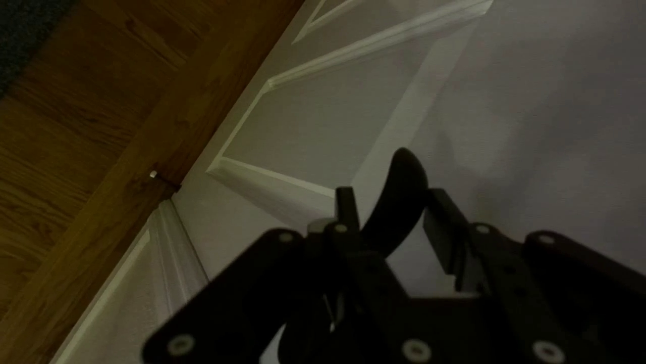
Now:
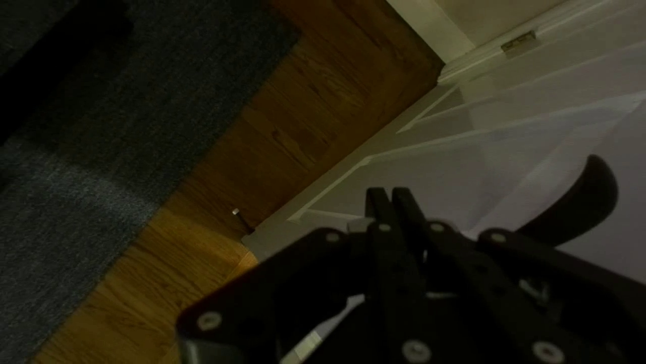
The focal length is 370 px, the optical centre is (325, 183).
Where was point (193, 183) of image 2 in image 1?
[27, 86]
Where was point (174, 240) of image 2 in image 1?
[15, 155]
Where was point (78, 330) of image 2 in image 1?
out of view
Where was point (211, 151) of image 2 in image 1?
[45, 46]
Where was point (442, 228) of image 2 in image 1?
on the gripper
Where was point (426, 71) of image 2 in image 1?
out of view
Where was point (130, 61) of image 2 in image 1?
out of view
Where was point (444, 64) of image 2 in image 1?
out of view
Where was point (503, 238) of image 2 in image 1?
on the gripper
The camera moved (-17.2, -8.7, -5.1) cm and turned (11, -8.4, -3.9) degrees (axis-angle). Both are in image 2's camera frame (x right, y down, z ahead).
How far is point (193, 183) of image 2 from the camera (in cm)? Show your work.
Match in image 1: (27, 86)
Lens distortion: small
Corrected for the turn = (27, 86) rotated by (-11, 8.4, 3.9) degrees = (119, 149)
Disparity in x = 119 - 193 = -74 px
Pixels from centre = 119 - 325 = -206 px
Depth = (focal length * move right - pixels from centre * move ahead) / disparity = (370 * (-17.2) - (-206) * (-5.1)) / (-74) = (-6364 - 1050.6) / (-74) = -7414.6 / (-74) = 100.2 cm
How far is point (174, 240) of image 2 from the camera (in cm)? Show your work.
Match in image 1: (15, 155)
Lens distortion: small
Corrected for the turn = (15, 155) rotated by (-11, 8.4, 3.9) degrees = (98, 208)
Disparity in x = 98 - 174 = -76 px
Pixels from centre = 98 - 325 = -227 px
Depth = (focal length * move right - pixels from centre * move ahead) / disparity = (370 * (-17.2) - (-227) * (-5.1)) / (-76) = (-6364 - 1157.7) / (-76) = -7521.7 / (-76) = 99.0 cm
